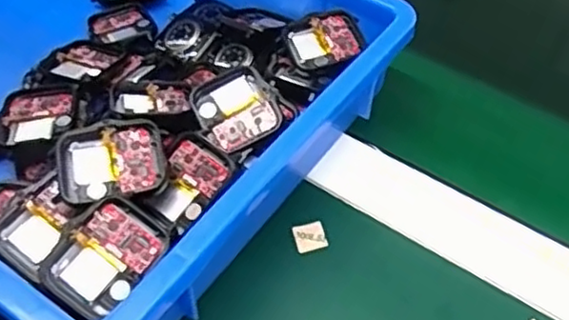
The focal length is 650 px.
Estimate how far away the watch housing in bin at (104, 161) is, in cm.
28.4
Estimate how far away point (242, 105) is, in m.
0.315
